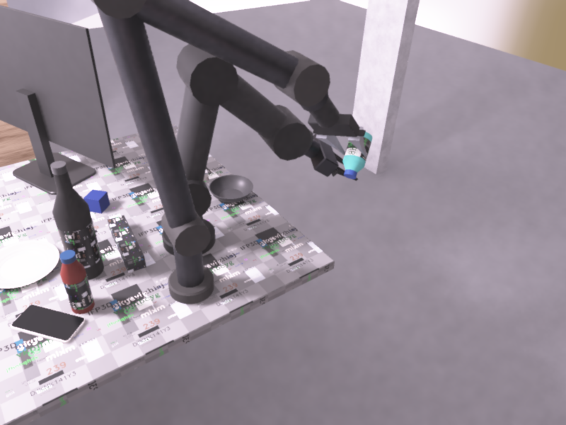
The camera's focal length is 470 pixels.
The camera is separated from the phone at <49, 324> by 101 cm.
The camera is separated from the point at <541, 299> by 206 cm.
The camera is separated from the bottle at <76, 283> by 100 cm.
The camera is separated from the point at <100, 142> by 128 cm.
